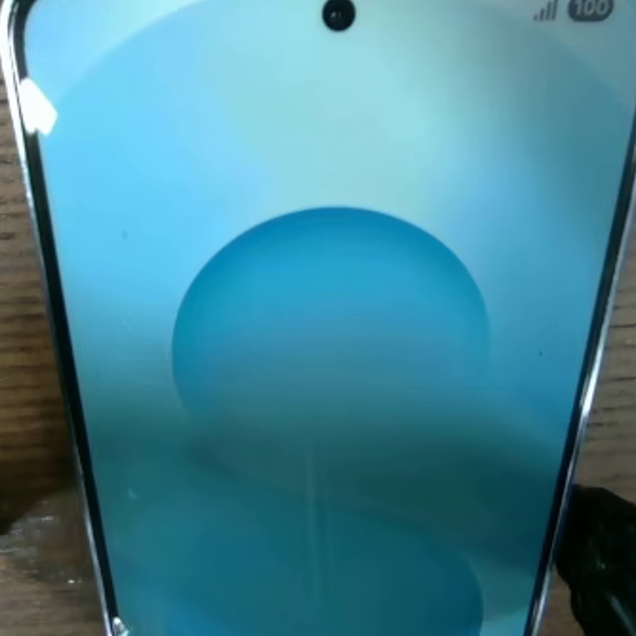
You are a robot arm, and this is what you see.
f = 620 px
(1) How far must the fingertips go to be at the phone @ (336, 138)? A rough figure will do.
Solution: 6 cm
